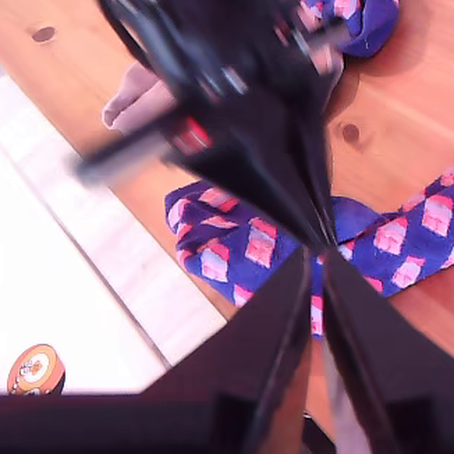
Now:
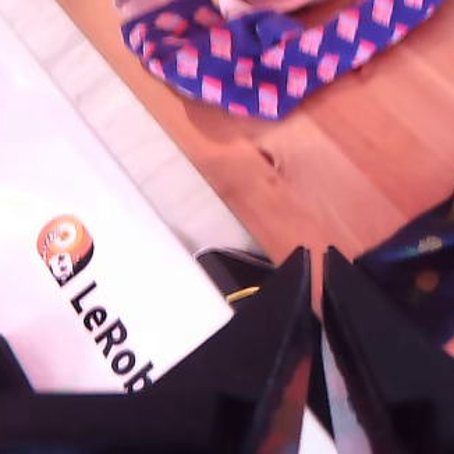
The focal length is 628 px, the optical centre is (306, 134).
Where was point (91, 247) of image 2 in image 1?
[61, 378]
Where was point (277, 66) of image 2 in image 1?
hidden
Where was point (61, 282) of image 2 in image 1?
hidden
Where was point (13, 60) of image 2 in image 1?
[9, 192]
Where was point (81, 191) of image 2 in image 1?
[60, 315]
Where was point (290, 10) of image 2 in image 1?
hidden
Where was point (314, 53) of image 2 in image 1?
hidden
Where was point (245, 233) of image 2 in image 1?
hidden
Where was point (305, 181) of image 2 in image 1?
hidden
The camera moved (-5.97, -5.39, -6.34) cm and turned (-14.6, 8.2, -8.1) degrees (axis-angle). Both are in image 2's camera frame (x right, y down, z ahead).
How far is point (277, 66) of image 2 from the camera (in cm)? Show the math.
Match in image 1: hidden, so can't triangulate
Estimated depth ≈ 45.9 cm
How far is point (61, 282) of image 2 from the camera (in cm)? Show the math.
Match in image 1: hidden, so can't triangulate
Estimated depth ≈ 42.0 cm
